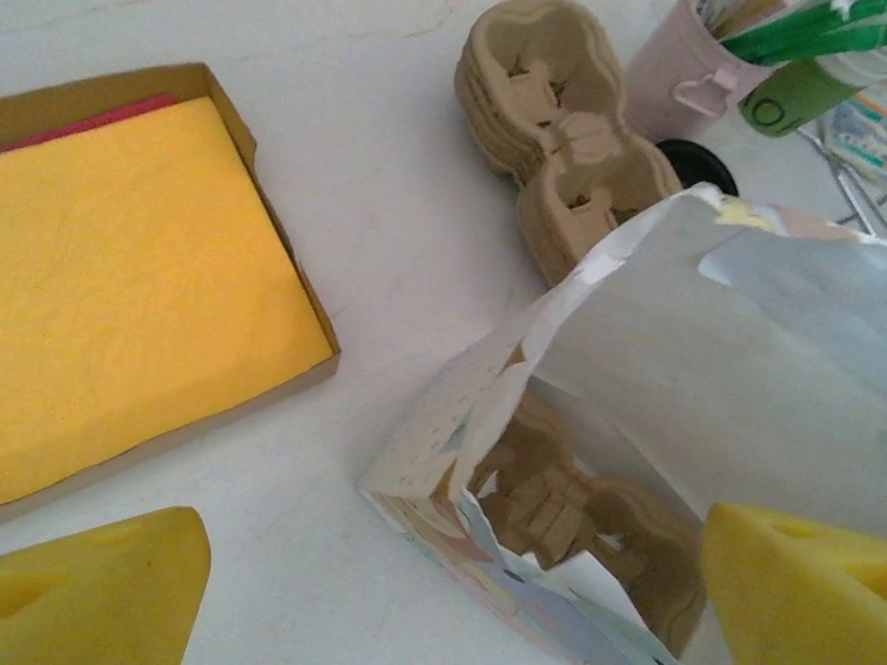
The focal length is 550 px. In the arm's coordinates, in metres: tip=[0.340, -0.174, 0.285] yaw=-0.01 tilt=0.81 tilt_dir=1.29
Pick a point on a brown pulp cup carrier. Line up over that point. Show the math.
Brown pulp cup carrier: at (541, 89)
Spot straight below the gripper: (338, 519)
Gap right in the image ~ 0.129 m
Gap up in the image ~ 0.306 m
Image right, in the arm's axes = (cos(yaw), sin(yaw)) = (cos(-0.01), sin(-0.01)) = (1.000, -0.010)
Image up, in the arm's axes = (-sin(yaw), cos(yaw)) = (0.010, 1.000)
Move = gap right * image right + gap up * image up = 0.129 * (1.000, -0.010) + 0.306 * (0.010, 1.000) = (0.132, 0.305) m
Goal = tip + move = (0.340, -0.174) + (0.132, 0.305) = (0.472, 0.131) m
Length of the move = sqrt(0.132**2 + 0.305**2) = 0.332 m
Lined up already (within 0.02 m)? 0.332 >= 0.02, so no
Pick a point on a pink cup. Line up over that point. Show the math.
Pink cup: at (685, 79)
Spot straight below the gripper: (338, 519)
Gap right in the image ~ 0.231 m
Gap up in the image ~ 0.309 m
Image right, in the arm's axes = (cos(yaw), sin(yaw)) = (cos(-0.01), sin(-0.01)) = (1.000, -0.010)
Image up, in the arm's axes = (-sin(yaw), cos(yaw)) = (0.010, 1.000)
Move = gap right * image right + gap up * image up = 0.231 * (1.000, -0.010) + 0.309 * (0.010, 1.000) = (0.234, 0.307) m
Goal = tip + move = (0.340, -0.174) + (0.234, 0.307) = (0.574, 0.133) m
Length of the move = sqrt(0.234**2 + 0.307**2) = 0.386 m
Lined up already (within 0.02 m)? 0.386 >= 0.02, so no
